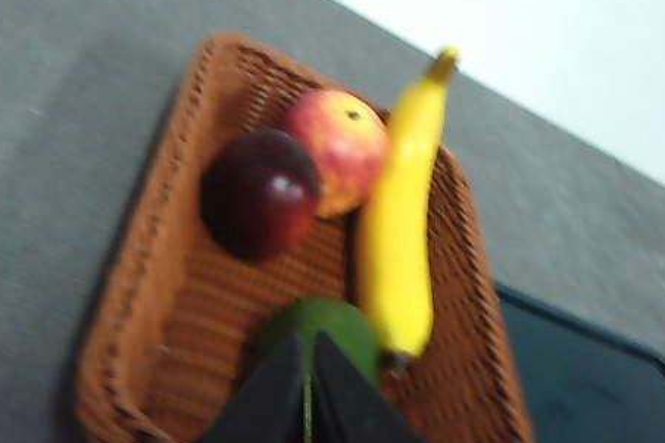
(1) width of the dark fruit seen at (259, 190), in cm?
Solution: The dark fruit seen at (259, 190): about 6 cm.
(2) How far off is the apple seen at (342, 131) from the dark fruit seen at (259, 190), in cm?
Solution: Best guess: 7 cm.
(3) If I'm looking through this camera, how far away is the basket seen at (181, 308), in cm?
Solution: It's roughly 32 cm from the lens.
